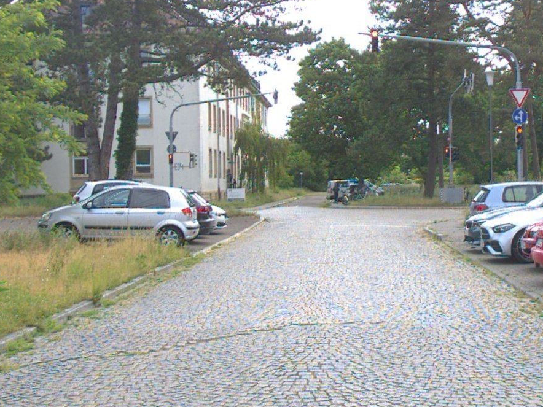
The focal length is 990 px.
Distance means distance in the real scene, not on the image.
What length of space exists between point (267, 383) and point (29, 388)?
192cm

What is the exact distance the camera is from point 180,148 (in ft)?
240

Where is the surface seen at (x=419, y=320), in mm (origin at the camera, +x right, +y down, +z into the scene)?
(1642, 1243, 10971)

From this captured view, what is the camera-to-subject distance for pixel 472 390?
715cm

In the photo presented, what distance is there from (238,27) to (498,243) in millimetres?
26781

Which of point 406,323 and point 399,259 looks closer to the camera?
point 406,323

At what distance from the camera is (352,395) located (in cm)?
701

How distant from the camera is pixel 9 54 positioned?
22211 mm

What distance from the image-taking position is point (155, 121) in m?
73.3

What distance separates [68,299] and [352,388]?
6.78 metres

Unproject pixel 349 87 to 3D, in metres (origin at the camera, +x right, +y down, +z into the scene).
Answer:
(6.22, -8.78, 78.36)

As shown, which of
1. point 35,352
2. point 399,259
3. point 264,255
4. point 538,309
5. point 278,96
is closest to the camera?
point 35,352

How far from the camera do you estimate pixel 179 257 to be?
2117 cm

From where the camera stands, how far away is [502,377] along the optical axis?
7.80 meters

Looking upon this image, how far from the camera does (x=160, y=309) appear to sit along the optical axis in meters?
12.8

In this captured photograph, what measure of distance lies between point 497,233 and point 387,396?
12.6 meters

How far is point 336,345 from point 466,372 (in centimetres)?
158

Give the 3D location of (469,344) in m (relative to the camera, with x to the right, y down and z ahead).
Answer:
(1.87, 1.27, 9.28)

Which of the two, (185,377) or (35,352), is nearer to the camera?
(185,377)

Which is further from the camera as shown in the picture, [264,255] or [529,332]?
[264,255]

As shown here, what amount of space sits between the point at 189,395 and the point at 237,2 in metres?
39.4

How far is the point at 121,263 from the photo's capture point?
18.2 meters

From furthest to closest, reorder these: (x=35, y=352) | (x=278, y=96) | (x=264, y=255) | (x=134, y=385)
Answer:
(x=278, y=96), (x=264, y=255), (x=35, y=352), (x=134, y=385)
